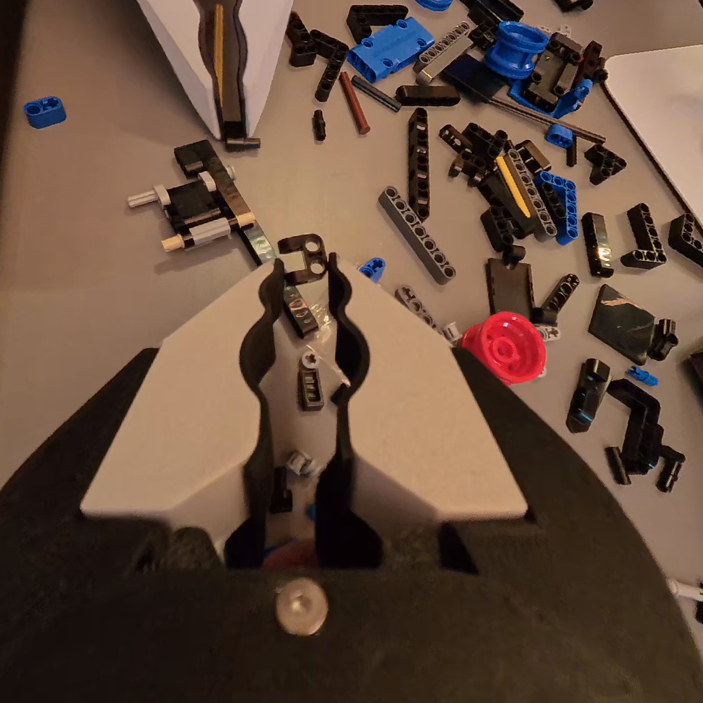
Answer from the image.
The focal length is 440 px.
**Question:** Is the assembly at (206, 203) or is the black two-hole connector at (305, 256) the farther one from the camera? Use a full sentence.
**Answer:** As for the assembly at (206, 203) and the black two-hole connector at (305, 256), the farther away is the assembly.

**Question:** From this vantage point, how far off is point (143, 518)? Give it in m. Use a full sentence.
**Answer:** The camera is separated from point (143, 518) by 0.063 m.

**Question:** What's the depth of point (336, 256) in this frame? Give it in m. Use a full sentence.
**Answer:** Point (336, 256) lies at roughly 0.138 m from the camera.

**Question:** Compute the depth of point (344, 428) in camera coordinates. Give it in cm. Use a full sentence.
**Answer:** Point (344, 428) has a depth from the camera of 8.1 cm.

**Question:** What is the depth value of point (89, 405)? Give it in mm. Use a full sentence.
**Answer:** The z-distance from the camera to point (89, 405) is 76 mm.

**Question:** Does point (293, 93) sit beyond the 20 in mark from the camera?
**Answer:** No.

